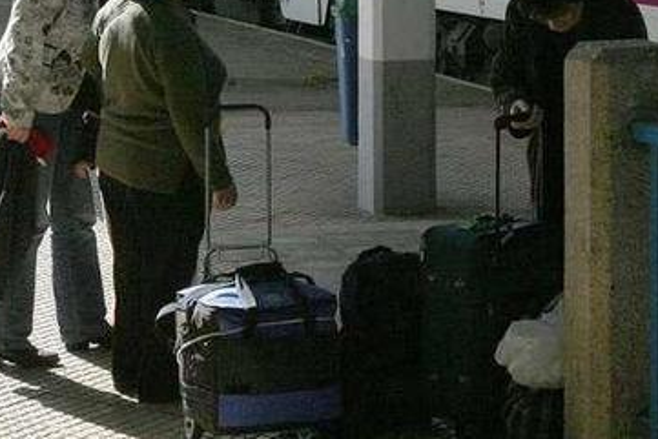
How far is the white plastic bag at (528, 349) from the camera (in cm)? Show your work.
Endpoints: (556, 298), (556, 390)
Actual size ≈ 24.0 cm
Size in pixels = 390 − 298 = 92 px
Focal length ≈ 2250 px
Depth = focal length × actual size / size in pixels = 2250 × 24.0 / 92 = 587.0 cm
